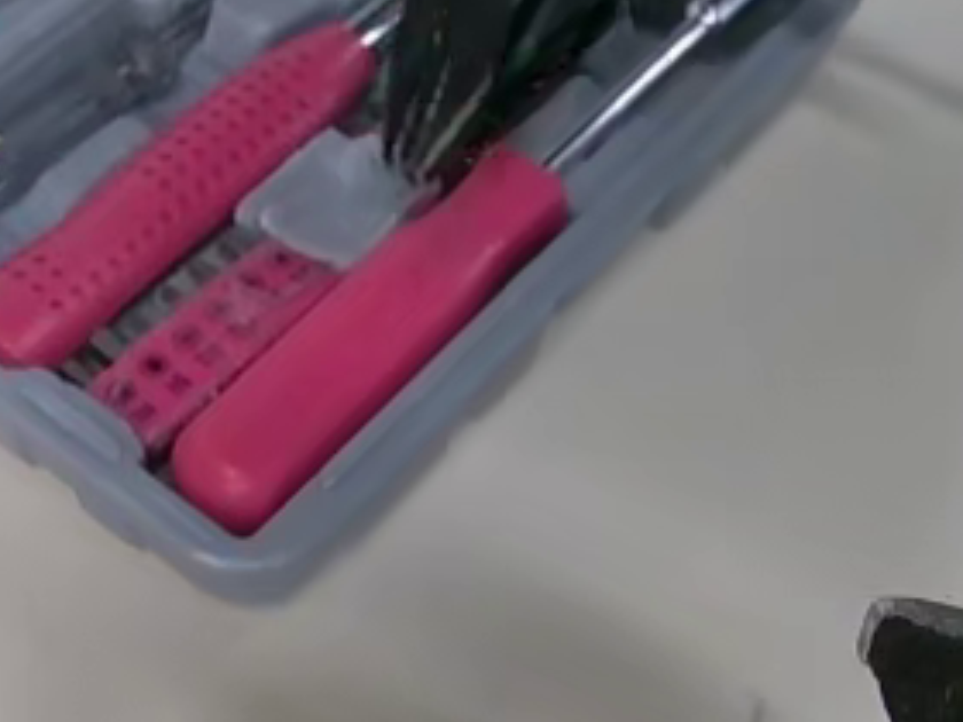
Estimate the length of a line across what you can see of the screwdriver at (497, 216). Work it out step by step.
Physical span ≈ 1.8 cm
Edges: (463, 182), (536, 255)
Apparent span = √((536 - 463)² + (255 - 182)²) = 103 px
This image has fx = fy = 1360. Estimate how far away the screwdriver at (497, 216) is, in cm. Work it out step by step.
Distance = focal length × physical span / apparent span = 1360 × 1.8 / 103 = 23.8 cm
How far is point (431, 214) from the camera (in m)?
0.241
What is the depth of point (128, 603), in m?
0.222
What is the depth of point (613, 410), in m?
0.244
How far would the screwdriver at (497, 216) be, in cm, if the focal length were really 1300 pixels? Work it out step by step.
Distance = focal length × physical span / apparent span = 1300 × 1.8 / 103 = 22.7 cm
